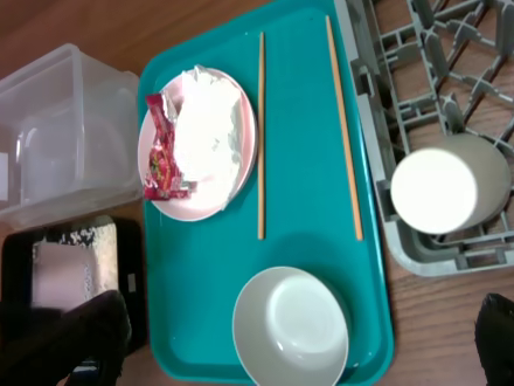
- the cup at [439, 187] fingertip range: 7.0 in
